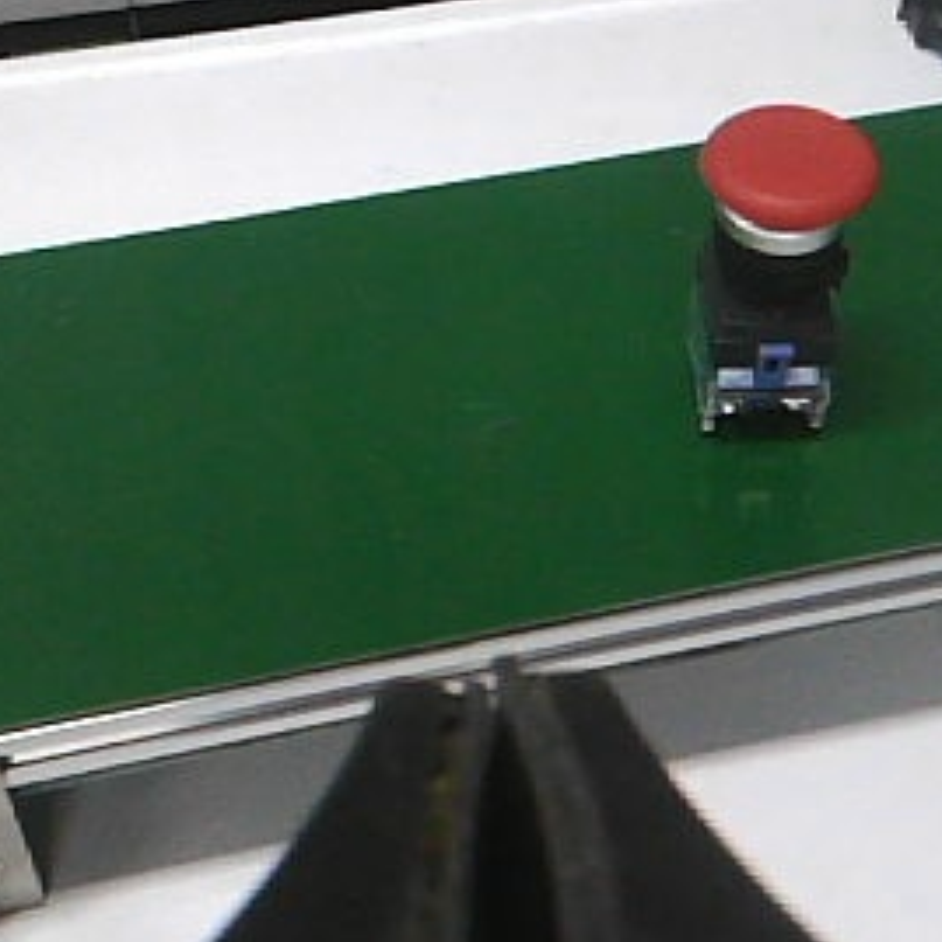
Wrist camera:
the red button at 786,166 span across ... 0.04 m.
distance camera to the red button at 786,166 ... 0.36 m.
